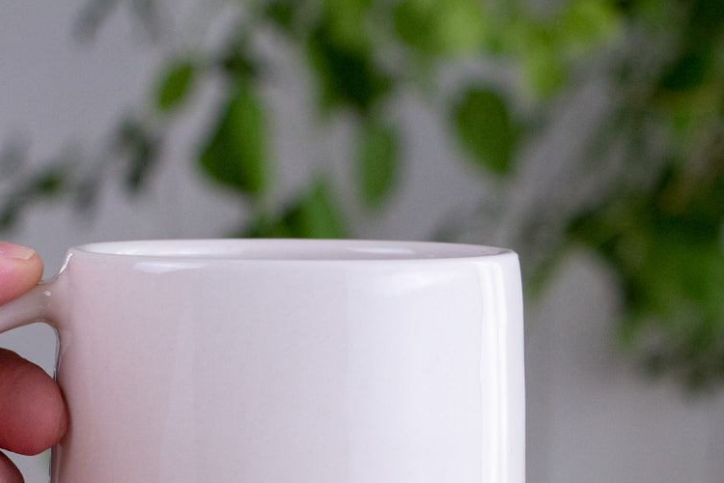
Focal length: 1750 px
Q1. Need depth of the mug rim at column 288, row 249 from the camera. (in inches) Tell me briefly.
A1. The mug rim at column 288, row 249 appears at a camera distance of 14.6in.

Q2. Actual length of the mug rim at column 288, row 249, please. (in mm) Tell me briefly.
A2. Tip to tip, the mug rim at column 288, row 249 measures about 93mm.

